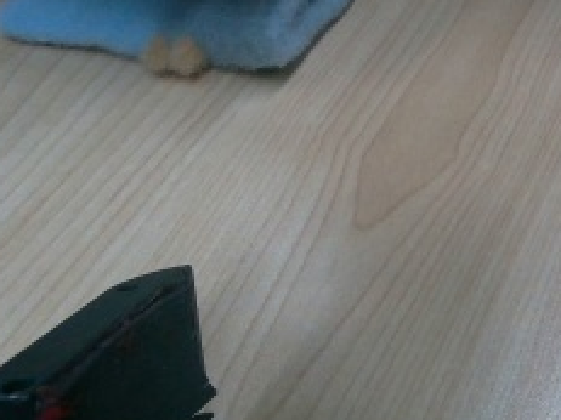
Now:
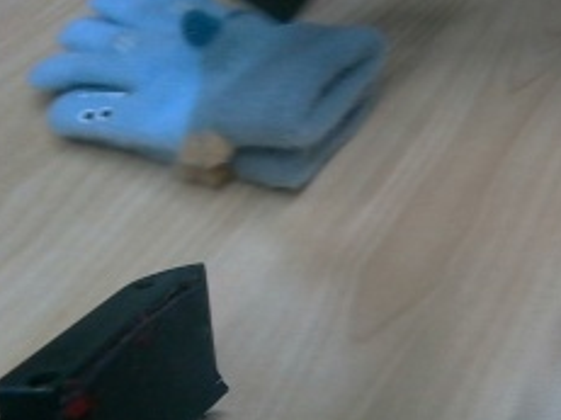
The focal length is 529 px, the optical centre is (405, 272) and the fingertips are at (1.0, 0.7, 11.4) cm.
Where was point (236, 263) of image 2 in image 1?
[217, 155]
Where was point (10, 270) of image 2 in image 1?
out of view
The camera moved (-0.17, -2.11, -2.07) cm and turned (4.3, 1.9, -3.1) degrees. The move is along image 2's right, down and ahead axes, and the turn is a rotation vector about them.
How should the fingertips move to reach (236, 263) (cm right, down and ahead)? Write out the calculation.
In image 1: (217, 155)
Lens distortion: small
Corrected for the turn = (217, 155) rotated by (-4.3, -1.9, 3.1) degrees = (205, 184)
Shift in y = 184 - 263 = -79 px
Pixels from centre = 184 - 272 = -88 px
Depth = (focal length * move down - pixels from centre * move ahead) / shift = (529 * (-2.11) - (-88) * (-2.07)) / (-79) = (-1116.19 - 182.16) / (-79) = -1298.35 / (-79) = 16.4 cm
Right of the camera = (x - centre x) * depth / focal length = (236 - 405) * 16.4 / 529 = -5.2 cm
Down from the camera = (y - centre y) * depth / focal length = (263 - 272) * 16.4 / 529 = -0.3 cm
From the fingertips = (right, down, depth) - fingertips = (-5.2, -0.3, 16.4) - (1.0, 0.7, 11.4) = (-6.2, -1.0, 5.0) cm
Between the fingers? no
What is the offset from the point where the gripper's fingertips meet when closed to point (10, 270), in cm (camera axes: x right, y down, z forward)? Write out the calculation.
In image 1: out of view, so can't triangulate
Depth ≈ 16.0 cm
Right of the camera ≈ -12.1 cm
Down from the camera ≈ -0.1 cm
From the fingertips = (right, down, depth) - fingertips = (-12.1, -0.1, 16.0) - (1.0, 0.7, 11.4) = (-13.1, -0.8, 4.6) cm
Between the fingers? no
